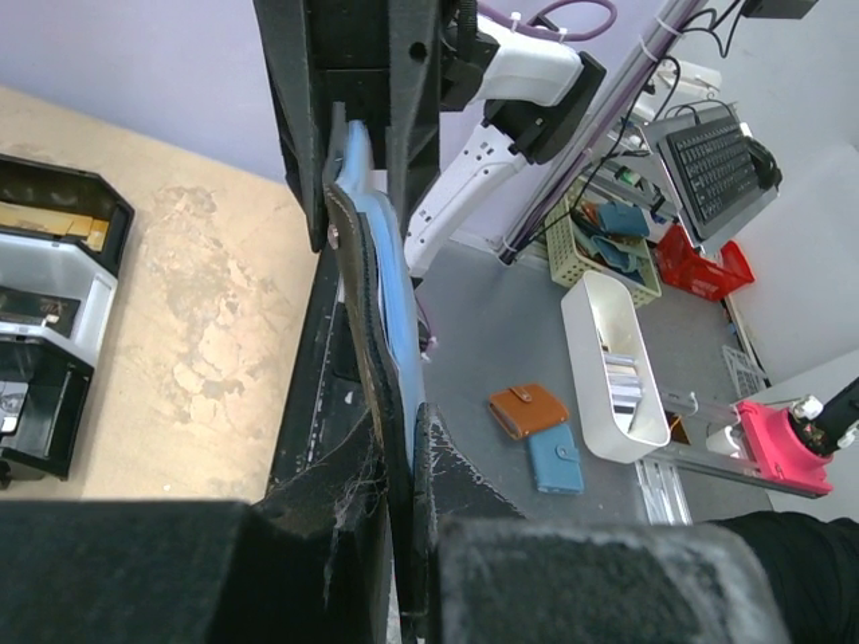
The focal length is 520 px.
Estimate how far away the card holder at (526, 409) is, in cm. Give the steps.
Physical size ≈ 7.4 cm
Opposite edges: (519, 386), (537, 431)
Apparent size = √((537 − 519)² + (431 − 386)²) = 48 px
Depth = focal length × physical size ÷ apparent size = 520 × 7.4 ÷ 48 = 80.2 cm
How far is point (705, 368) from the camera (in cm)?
256.7
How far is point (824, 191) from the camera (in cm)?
267.4
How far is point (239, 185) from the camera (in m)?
0.828
